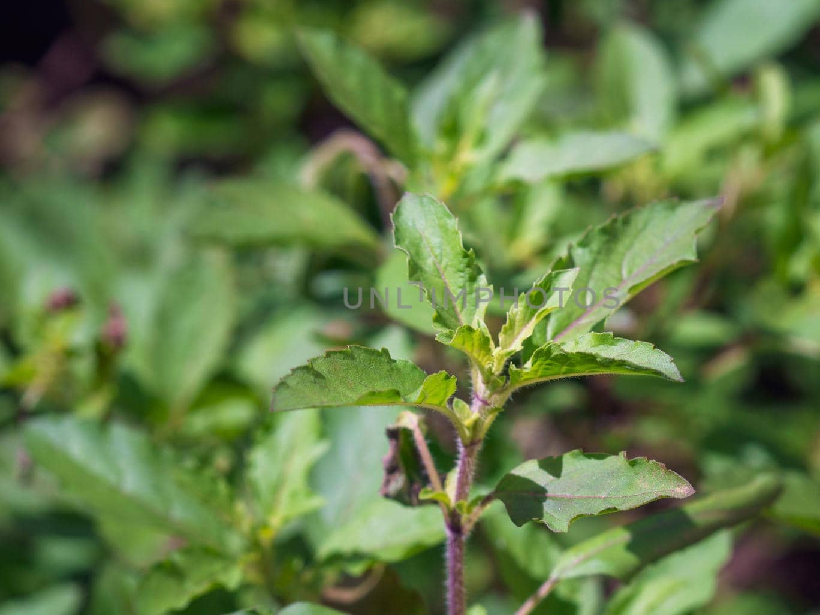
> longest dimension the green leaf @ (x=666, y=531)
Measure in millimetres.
approx. 44 mm
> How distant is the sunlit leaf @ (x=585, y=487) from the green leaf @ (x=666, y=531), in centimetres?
approx. 3.6 cm
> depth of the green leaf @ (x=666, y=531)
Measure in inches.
approx. 9.6 in
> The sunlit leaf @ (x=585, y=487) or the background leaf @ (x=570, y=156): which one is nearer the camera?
the sunlit leaf
